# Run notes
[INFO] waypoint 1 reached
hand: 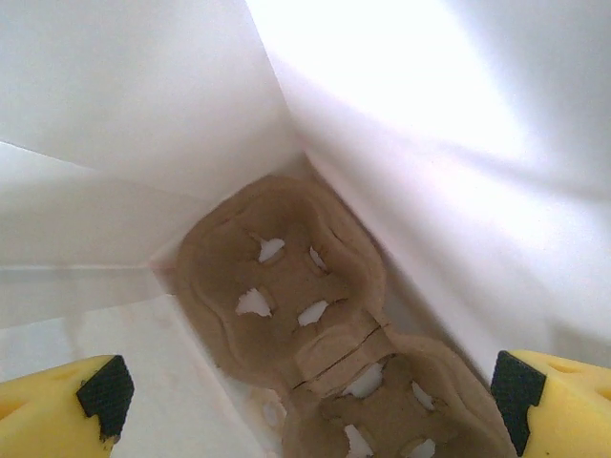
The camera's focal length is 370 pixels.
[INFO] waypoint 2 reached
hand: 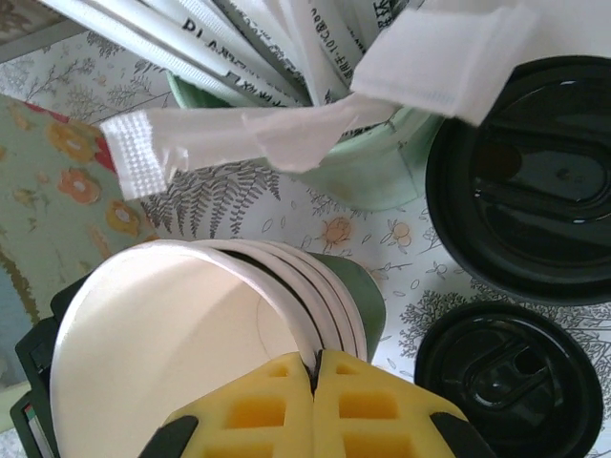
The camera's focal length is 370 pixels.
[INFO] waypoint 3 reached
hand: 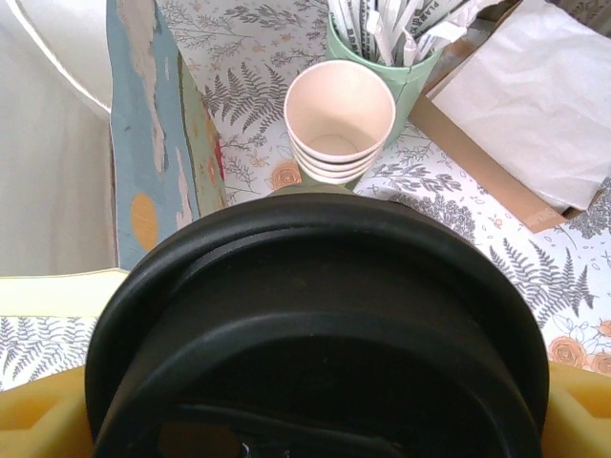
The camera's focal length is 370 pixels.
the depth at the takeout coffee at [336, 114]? ~34.8 centimetres.
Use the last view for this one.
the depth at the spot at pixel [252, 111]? ~46.9 centimetres.
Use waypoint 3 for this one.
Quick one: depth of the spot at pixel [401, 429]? ~6.0 centimetres.
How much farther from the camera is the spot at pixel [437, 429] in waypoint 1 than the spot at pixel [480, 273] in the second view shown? 8.9 centimetres.
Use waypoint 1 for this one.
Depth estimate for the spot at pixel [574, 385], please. ~7.0 centimetres.
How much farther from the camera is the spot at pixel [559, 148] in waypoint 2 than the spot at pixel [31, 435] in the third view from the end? 6.0 centimetres.
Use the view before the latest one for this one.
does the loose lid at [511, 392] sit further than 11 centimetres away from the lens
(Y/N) Y.
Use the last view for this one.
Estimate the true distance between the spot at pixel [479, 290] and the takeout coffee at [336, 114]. ~31.0 centimetres.
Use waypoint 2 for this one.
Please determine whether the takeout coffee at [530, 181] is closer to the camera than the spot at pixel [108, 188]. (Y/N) Y.
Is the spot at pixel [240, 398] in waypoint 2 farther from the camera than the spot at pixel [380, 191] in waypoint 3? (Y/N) N.
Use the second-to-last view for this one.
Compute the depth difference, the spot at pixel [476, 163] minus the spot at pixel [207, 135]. ~5.6 centimetres.
